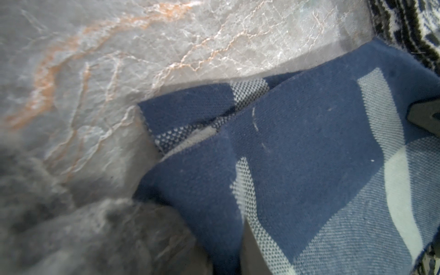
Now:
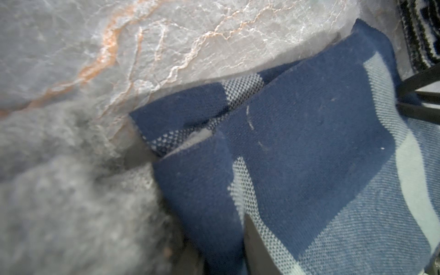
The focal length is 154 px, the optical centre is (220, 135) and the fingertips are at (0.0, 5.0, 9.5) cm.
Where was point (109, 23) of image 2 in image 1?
[44, 59]
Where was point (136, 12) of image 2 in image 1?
[81, 45]
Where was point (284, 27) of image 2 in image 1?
[260, 54]
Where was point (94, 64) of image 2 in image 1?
[21, 111]
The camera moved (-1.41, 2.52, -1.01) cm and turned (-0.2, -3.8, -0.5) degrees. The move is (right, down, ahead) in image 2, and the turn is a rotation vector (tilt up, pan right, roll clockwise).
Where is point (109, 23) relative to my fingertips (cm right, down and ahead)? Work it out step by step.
Same point in image 1: (44, 59)
Lens distortion: small
Without the rotation = (44, 59) rotated by (0.2, 3.8, 0.5) degrees = (66, 62)
Parallax in x = 66 - 109 = -43 px
Pixels from centre = 66 - 220 = -154 px
Depth = (focal length * move right - pixels from centre * move ahead) / parallax = (154 * (-1.41) - (-154) * (-1.01)) / (-43) = (-217.14 - 155.54) / (-43) = -372.68 / (-43) = 8.7 cm
Right of the camera: about -6.3 cm
Down from the camera: about -5.9 cm
Offset = (right, down, depth) - fingertips = (-6.3, -5.9, 8.7) - (0.0, 5.0, 9.5) = (-6.3, -10.9, -0.8) cm
Is that point where the fingertips would close? no
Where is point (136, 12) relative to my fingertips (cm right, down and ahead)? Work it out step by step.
Same point in image 1: (81, 45)
Lens distortion: small
Without the rotation = (81, 45) rotated by (0.2, 3.8, 0.5) degrees = (99, 48)
Parallax in x = 99 - 136 = -37 px
Pixels from centre = 99 - 220 = -121 px
Depth = (focal length * move right - pixels from centre * move ahead) / parallax = (154 * (-1.41) - (-121) * (-1.01)) / (-37) = (-217.14 - 122.21) / (-37) = -339.35 / (-37) = 9.2 cm
Right of the camera: about -5.0 cm
Down from the camera: about -6.8 cm
Offset = (right, down, depth) - fingertips = (-5.0, -6.8, 9.2) - (0.0, 5.0, 9.5) = (-5.0, -11.8, -0.3) cm
Is that point where the fingertips would close? no
